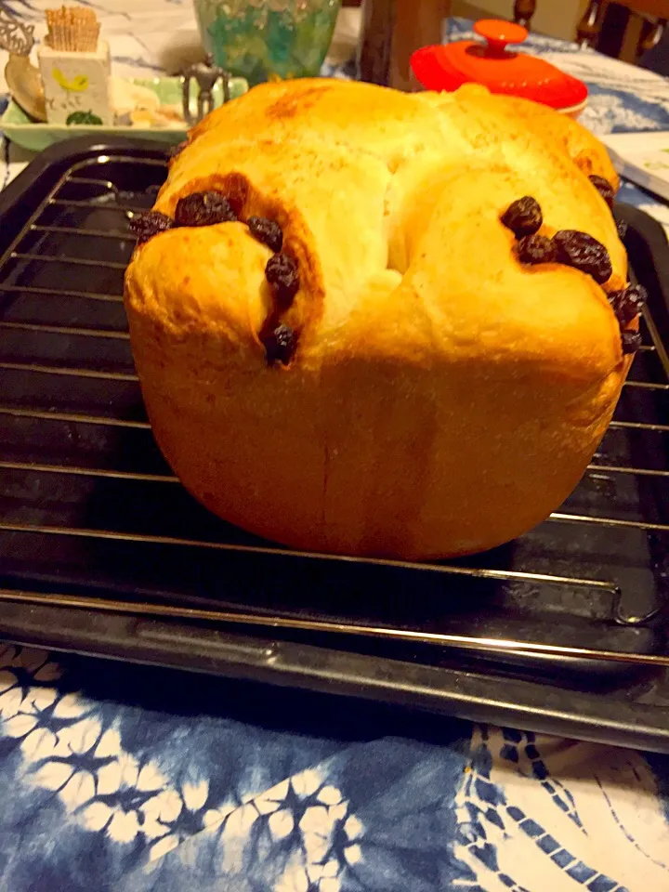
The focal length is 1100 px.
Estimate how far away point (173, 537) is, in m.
0.436
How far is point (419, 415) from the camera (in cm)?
39.2
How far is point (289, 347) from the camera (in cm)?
38.1
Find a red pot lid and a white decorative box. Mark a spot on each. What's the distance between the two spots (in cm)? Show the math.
Red pot lid: pixel (496, 67), depth ~ 57.0 cm
White decorative box: pixel (77, 85), depth ~ 59.8 cm
Difference in the image plane ~ 22.4 cm
Depth difference = 59.8 - 57.0 = 2.8 cm
Straight-line distance = sqrt(difference in the image plane**2 + depth difference**2) = sqrt(22.4**2 + 2.8**2) = 22.6 cm
